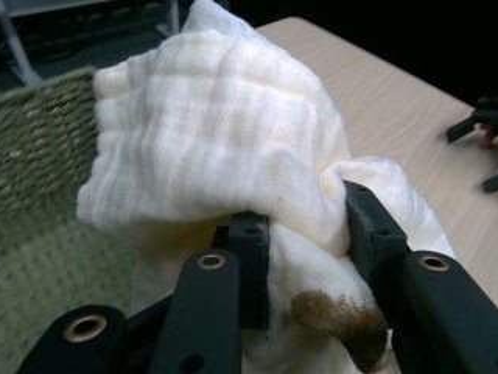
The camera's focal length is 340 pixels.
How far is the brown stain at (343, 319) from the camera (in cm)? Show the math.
True size ≈ 2.0 cm
Edge pixels: (308, 292), (383, 350)
Size in the image = sqrt((383 - 308)^2 + (350 - 292)^2) = 95 px
Distance from the camera = focal length * true size / size in the image = 340 * 2.0 / 95 = 7.2 cm
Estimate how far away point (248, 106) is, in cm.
9.6
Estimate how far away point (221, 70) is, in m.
0.098
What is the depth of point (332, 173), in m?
0.118
